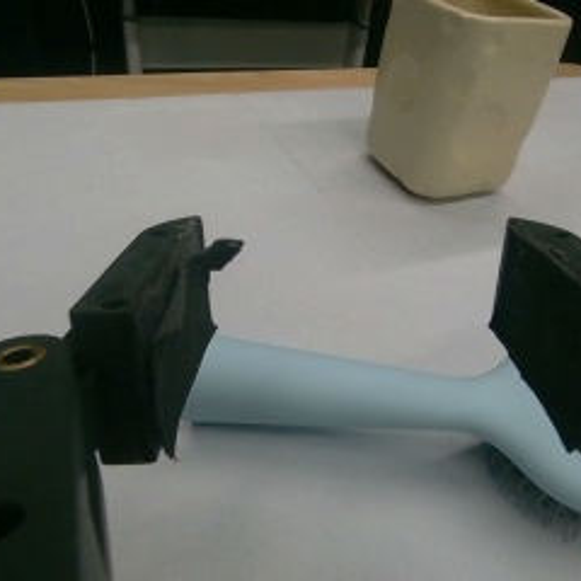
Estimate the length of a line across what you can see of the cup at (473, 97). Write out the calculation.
Physical size ≈ 9.3 cm
Edge pixels: (378, 79), (535, 110)
Apparent size = √((535 − 378)² + (110 − 79)²) = 160 px
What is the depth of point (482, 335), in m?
0.246
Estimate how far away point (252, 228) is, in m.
0.282
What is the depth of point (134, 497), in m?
0.164
